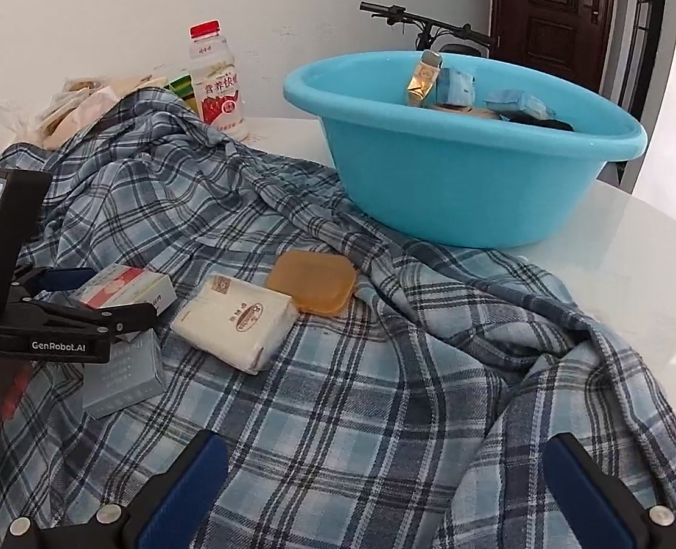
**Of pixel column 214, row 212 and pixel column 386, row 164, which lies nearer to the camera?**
Pixel column 386, row 164

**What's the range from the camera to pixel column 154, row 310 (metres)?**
0.248 metres

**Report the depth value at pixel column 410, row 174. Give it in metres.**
0.230 metres

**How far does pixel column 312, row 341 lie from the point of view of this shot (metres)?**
0.241 metres

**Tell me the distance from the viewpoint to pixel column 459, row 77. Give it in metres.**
0.337 metres

